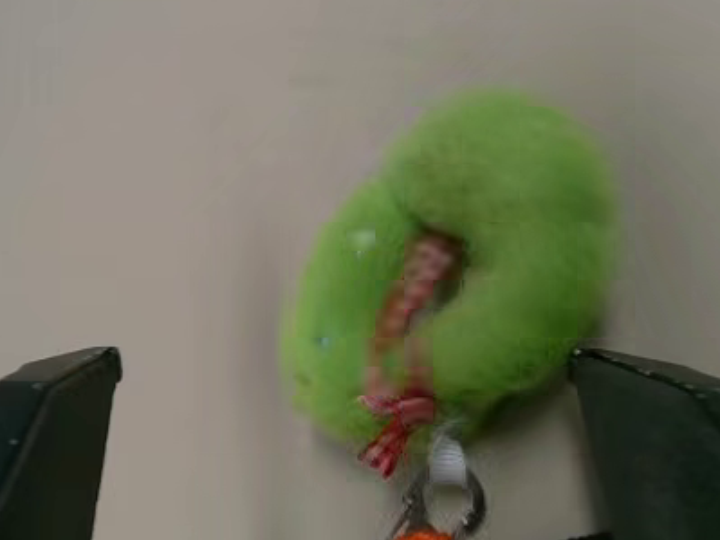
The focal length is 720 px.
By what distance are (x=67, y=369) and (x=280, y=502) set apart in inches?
3.40

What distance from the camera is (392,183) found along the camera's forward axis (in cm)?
13.3

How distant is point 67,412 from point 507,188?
71 mm

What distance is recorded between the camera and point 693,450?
75 mm

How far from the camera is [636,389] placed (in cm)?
8.7

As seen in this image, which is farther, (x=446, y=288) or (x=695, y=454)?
(x=446, y=288)

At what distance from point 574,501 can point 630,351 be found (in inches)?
0.94

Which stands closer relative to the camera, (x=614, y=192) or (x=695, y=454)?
(x=695, y=454)

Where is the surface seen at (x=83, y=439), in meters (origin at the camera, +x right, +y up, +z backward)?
(-0.033, -0.020, -0.080)

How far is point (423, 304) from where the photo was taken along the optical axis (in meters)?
0.125

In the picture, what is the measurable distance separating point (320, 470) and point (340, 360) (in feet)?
0.105

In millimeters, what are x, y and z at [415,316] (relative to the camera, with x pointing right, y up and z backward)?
(10, -8, -126)

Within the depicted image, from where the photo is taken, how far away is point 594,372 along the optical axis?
0.094 m

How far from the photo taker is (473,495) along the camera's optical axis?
12.2 cm

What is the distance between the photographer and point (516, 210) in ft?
0.362

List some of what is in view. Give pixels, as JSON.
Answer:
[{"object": "fluffy green tag", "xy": [461, 284]}]

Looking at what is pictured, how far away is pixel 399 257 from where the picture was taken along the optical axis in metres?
0.131
